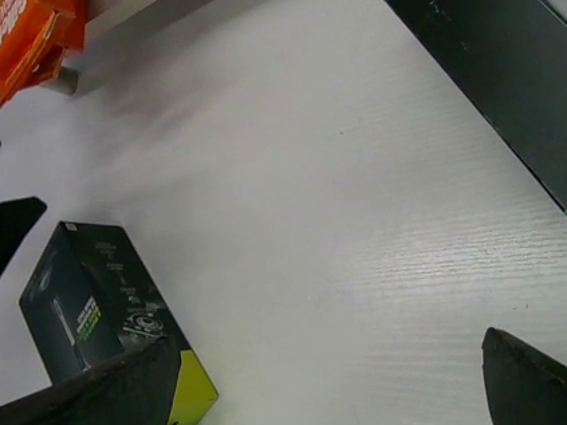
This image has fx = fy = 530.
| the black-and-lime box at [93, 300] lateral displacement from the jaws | 0.18 m left. |
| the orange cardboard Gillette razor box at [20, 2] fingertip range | 0.32 m. |
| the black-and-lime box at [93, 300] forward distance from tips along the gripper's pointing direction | 0.15 m. |
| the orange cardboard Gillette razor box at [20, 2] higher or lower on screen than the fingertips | Higher. |
